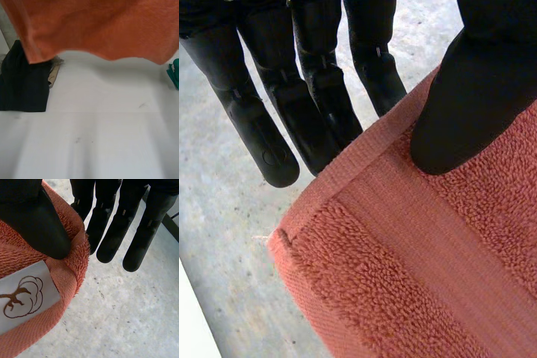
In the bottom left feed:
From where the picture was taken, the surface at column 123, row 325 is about 25.7 in away.
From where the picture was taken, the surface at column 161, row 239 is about 44.5 in away.
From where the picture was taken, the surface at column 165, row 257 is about 41.5 in away.
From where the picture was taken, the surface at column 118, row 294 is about 27.8 in away.
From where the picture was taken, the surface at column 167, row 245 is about 44.8 in away.
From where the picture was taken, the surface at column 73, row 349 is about 20.0 in away.
